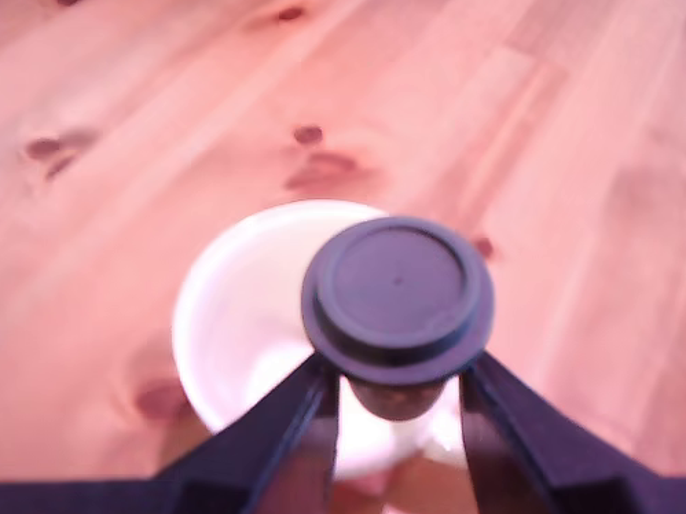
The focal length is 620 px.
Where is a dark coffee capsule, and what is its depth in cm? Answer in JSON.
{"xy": [396, 294], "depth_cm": 10.1}
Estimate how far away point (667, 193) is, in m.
0.319
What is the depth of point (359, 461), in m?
0.151
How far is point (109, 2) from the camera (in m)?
0.382
